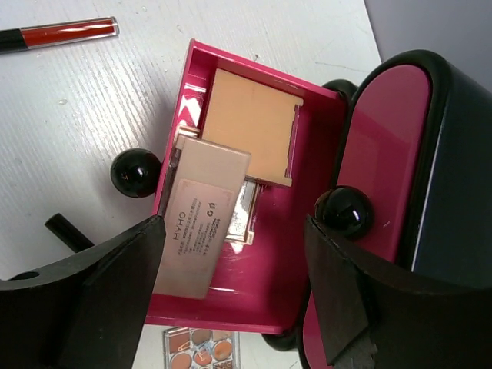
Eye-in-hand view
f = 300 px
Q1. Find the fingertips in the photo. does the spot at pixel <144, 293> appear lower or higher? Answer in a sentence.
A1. In the photo, the spot at pixel <144, 293> appears lower than the fingertips.

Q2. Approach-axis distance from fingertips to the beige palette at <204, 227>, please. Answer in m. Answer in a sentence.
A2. The forward distance from the fingertips along the approach axis to the beige palette at <204, 227> is 0.021 m.

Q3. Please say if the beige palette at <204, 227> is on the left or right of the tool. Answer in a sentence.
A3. With respect to the fingers, the beige palette at <204, 227> is located on the left.

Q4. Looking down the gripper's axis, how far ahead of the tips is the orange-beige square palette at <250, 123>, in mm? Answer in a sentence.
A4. Only counting the approach direction, the orange-beige square palette at <250, 123> is forward of the fingertip plane by 80 mm.

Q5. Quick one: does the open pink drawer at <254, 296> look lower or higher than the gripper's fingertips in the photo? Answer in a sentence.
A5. The open pink drawer at <254, 296> is lower in the photo.

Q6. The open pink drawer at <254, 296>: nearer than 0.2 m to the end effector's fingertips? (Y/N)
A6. Y

